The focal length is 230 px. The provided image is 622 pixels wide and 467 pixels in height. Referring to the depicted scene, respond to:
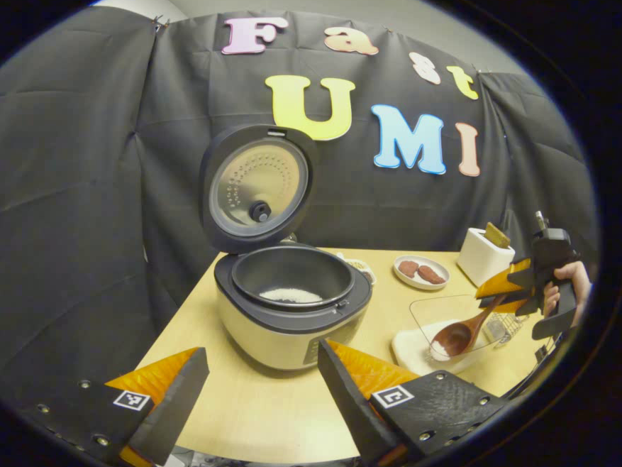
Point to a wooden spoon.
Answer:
(462, 333)

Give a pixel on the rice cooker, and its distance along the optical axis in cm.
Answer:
(291,309), 30.3 cm

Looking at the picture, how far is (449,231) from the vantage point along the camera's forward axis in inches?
39.67

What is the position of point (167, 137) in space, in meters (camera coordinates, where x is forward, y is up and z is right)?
(0.656, 0.429, -0.520)

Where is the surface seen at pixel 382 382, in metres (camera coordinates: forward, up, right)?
(0.085, -0.081, 0.041)

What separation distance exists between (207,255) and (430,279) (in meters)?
0.856

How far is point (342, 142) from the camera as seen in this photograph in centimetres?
80.6

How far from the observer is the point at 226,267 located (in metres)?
0.397

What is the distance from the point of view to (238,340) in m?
0.337

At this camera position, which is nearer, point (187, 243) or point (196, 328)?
point (196, 328)

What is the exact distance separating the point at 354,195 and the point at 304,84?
543mm

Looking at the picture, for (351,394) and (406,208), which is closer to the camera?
(351,394)

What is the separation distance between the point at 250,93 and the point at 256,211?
2.053 feet

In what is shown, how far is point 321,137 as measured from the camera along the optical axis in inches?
30.94

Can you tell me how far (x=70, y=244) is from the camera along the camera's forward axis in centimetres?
36.5

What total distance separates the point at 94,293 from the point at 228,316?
1.813 feet

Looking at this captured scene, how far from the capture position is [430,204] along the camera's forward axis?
94.4cm

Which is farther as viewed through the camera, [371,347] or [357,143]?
[357,143]

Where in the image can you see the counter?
[260, 411]

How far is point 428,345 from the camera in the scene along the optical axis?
1.245ft
